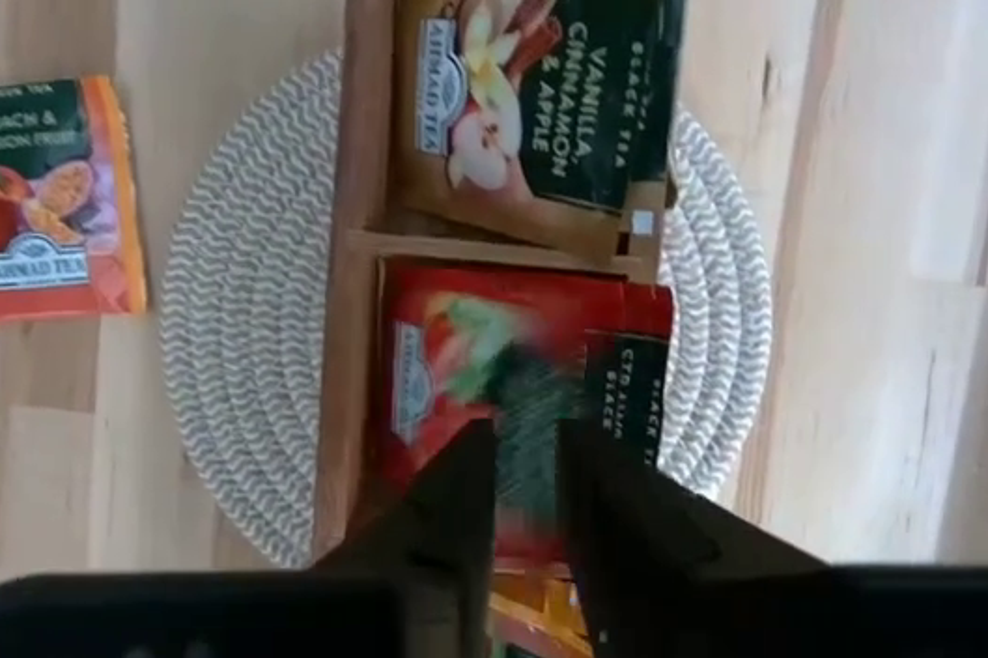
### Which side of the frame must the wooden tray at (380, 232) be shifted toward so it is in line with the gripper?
right

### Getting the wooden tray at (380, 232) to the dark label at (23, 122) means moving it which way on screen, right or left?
left

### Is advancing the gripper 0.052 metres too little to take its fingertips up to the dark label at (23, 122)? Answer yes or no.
yes

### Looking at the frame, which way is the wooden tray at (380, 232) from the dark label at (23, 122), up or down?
down

